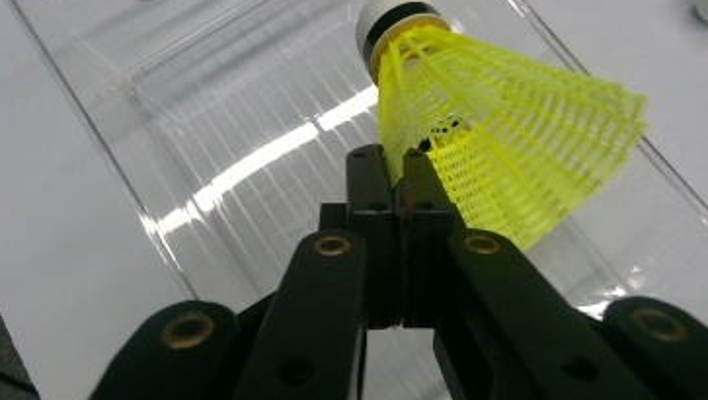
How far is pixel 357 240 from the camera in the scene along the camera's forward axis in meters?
0.081

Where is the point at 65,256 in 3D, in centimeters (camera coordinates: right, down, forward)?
(-14.6, 2.9, 21.4)

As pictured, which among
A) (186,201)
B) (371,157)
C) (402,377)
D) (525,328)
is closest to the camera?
(525,328)

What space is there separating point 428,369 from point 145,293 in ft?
0.468

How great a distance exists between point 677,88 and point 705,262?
0.306ft

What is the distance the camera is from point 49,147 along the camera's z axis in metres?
0.227

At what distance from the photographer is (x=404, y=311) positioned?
0.088 meters

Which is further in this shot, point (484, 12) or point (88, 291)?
point (484, 12)

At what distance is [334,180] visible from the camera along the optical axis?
21.9cm

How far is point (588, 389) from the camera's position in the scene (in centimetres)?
4.8

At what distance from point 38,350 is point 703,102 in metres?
0.364

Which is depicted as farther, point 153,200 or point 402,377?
point 153,200

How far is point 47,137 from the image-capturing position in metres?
0.228

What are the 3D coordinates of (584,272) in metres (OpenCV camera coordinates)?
(0.114, 0.036, 0.206)

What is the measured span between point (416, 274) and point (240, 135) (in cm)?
16.4

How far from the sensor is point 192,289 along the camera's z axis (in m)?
0.209

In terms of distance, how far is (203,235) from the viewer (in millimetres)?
214

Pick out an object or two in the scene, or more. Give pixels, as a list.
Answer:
- shuttlecock (492, 139)
